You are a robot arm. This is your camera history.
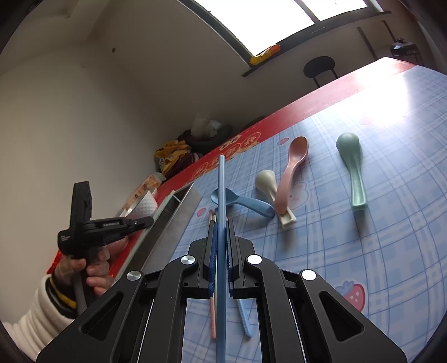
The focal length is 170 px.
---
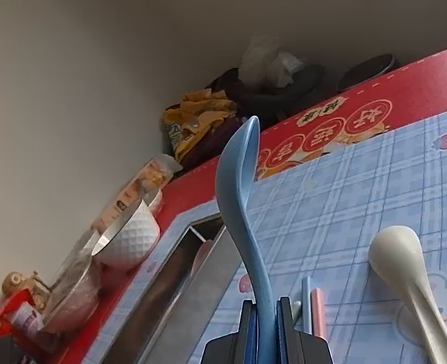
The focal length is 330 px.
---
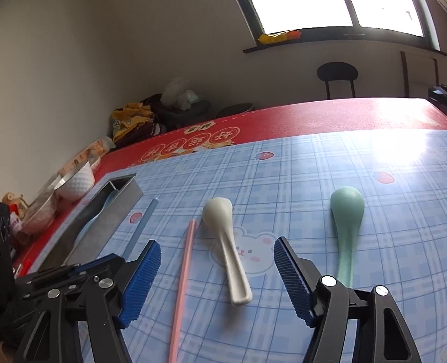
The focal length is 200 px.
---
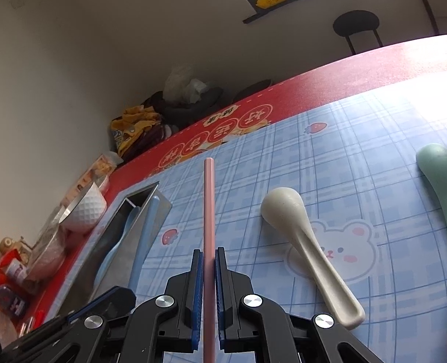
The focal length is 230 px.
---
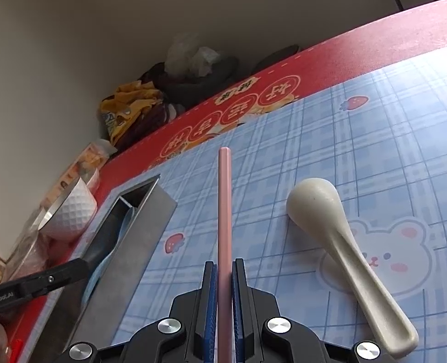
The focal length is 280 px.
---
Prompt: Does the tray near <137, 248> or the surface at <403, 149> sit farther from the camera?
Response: The tray near <137, 248>

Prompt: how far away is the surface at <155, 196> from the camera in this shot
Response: 29.3 cm

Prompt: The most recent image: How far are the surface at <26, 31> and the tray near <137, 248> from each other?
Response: 116.9 cm

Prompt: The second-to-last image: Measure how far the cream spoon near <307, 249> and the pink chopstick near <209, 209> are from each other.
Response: 7.1 cm

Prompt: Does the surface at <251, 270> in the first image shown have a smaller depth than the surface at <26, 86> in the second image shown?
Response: Yes

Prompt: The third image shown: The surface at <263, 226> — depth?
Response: 18.9 cm

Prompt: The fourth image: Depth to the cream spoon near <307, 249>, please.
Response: 13.9 cm

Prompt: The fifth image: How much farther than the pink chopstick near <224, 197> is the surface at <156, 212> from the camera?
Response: 15.5 cm

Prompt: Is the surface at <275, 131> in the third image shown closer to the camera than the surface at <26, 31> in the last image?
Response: Yes

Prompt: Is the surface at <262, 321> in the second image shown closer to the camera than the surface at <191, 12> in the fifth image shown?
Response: Yes

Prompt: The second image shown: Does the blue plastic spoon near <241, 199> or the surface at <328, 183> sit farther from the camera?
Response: The surface at <328, 183>

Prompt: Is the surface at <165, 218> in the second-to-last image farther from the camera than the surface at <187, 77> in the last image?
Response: No

